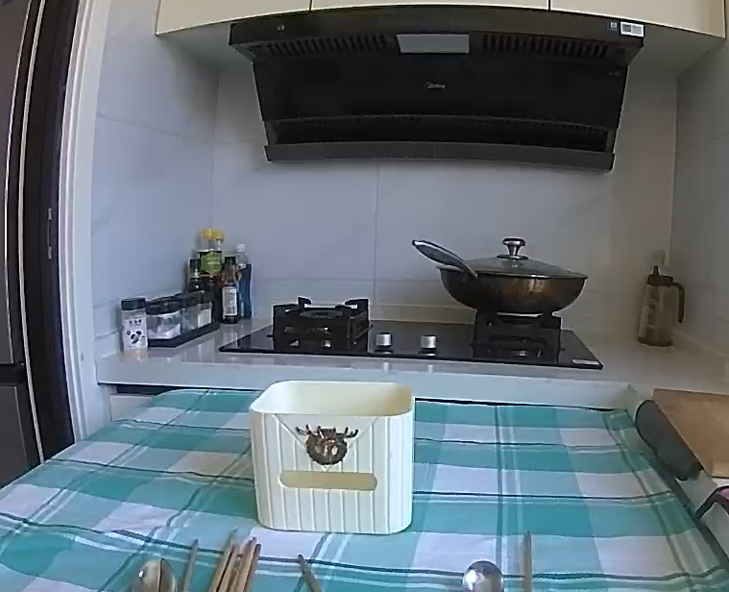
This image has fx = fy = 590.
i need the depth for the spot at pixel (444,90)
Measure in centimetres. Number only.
135.0

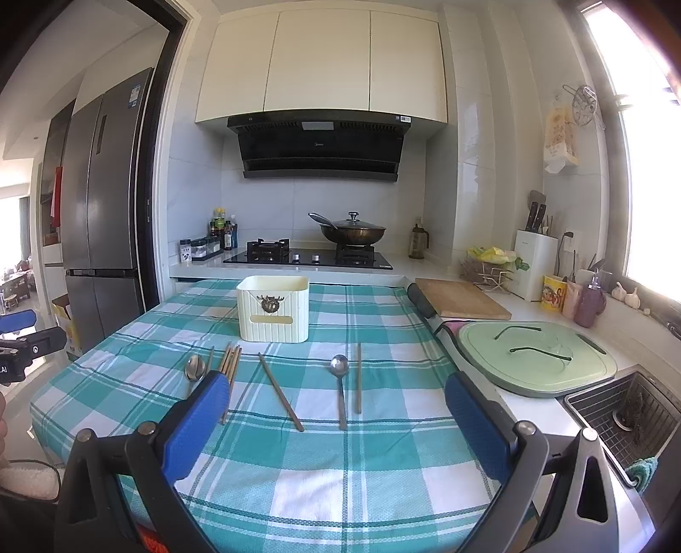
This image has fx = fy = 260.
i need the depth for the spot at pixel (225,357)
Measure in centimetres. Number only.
49.8

